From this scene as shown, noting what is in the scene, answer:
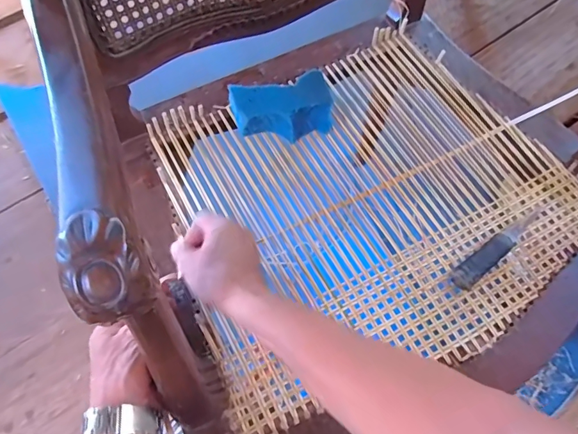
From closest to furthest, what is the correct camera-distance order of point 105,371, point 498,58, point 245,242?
point 105,371, point 245,242, point 498,58

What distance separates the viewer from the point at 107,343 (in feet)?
1.290

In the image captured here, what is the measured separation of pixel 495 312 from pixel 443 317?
0.197 ft

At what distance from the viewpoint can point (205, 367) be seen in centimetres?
46.4

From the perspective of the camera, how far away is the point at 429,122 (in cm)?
60.7

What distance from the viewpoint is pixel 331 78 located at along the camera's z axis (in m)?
0.632

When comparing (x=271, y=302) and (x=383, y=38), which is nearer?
(x=271, y=302)

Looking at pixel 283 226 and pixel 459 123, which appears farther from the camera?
pixel 459 123

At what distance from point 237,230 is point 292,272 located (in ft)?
0.353

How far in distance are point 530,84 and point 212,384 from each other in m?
1.114

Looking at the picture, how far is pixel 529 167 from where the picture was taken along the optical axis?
0.585m

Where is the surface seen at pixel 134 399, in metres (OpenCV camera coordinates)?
(-0.133, 0.157, 0.370)

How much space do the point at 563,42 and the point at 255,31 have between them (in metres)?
1.079

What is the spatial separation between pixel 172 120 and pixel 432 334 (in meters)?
0.426

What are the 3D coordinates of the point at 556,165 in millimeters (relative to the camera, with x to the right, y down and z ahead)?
(356, -68, 584)

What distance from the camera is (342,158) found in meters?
0.580

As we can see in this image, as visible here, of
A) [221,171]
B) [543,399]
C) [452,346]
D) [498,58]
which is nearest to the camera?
[452,346]

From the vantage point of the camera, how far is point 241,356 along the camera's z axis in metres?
0.473

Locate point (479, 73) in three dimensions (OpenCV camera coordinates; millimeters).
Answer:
(277, -209, 635)

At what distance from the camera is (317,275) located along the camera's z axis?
0.516m

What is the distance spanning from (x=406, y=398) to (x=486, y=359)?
0.709 feet

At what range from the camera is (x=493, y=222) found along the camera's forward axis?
551 mm

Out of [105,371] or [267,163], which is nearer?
[105,371]
